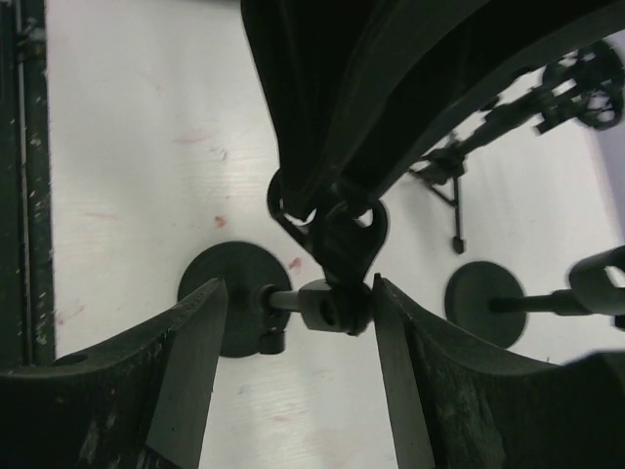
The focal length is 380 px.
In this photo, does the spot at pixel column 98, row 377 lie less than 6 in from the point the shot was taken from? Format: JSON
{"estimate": true}

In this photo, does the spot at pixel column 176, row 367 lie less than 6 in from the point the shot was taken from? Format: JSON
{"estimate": true}

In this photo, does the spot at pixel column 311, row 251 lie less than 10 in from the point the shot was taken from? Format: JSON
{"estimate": true}

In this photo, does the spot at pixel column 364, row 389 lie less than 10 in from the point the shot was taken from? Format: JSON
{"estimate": false}

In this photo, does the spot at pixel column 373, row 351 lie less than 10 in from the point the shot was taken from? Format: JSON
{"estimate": false}

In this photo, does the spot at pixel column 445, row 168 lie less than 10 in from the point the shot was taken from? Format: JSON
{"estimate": false}

